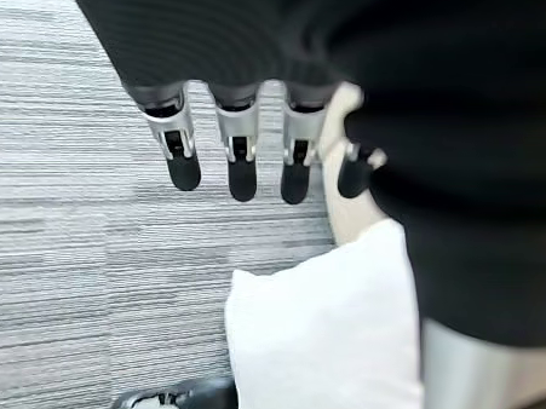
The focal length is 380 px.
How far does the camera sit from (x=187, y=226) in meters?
0.612

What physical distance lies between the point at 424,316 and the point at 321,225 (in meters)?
0.597

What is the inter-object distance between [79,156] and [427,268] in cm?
65.0

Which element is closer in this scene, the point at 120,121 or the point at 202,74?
the point at 202,74

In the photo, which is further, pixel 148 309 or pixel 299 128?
pixel 148 309

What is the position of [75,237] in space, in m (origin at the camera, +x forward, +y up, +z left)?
(0.573, -0.051, 0.284)

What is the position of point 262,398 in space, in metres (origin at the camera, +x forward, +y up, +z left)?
(0.416, -0.225, 0.013)

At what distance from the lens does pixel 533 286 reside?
0.052 meters

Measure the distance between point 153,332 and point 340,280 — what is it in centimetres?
30.0

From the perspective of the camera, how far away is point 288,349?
16.35 inches

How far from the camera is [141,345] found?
53.2 centimetres

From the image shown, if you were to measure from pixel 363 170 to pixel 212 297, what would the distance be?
46.5 centimetres

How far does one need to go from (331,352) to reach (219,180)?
0.371m

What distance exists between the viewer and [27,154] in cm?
60.8

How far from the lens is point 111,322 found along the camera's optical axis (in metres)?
0.537

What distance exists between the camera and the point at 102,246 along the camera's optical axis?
575 millimetres

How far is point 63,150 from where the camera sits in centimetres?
62.1

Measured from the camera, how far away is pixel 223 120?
0.167 m

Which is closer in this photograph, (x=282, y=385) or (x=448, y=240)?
(x=448, y=240)

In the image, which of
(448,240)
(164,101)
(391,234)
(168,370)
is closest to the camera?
(448,240)

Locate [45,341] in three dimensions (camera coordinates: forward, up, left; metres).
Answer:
(0.513, -0.185, 0.303)

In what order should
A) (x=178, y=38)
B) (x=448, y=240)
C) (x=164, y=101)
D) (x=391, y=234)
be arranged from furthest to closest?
(x=391, y=234) > (x=164, y=101) > (x=178, y=38) > (x=448, y=240)

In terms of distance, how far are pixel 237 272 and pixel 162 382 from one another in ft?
0.623
